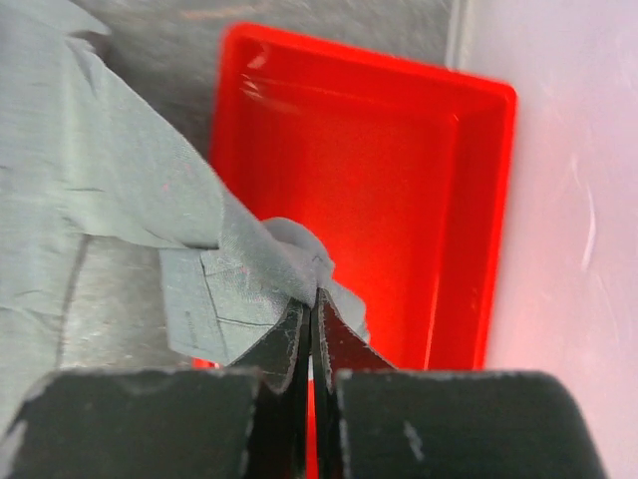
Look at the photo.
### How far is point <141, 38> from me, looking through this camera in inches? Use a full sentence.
The camera sees point <141, 38> at a depth of 14.4 inches.

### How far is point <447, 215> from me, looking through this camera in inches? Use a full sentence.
The camera sees point <447, 215> at a depth of 18.4 inches.

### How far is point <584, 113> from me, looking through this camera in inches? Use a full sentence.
The camera sees point <584, 113> at a depth of 13.1 inches.

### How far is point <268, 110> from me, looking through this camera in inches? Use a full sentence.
The camera sees point <268, 110> at a depth of 15.8 inches.

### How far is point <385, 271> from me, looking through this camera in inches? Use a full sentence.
The camera sees point <385, 271> at a depth of 17.9 inches.

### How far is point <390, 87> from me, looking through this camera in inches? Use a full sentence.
The camera sees point <390, 87> at a depth of 15.5 inches.

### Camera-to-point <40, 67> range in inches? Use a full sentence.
The distance from the camera to point <40, 67> is 13.6 inches.

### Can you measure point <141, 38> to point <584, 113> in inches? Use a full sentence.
As the crow flies, point <141, 38> to point <584, 113> is 16.0 inches.

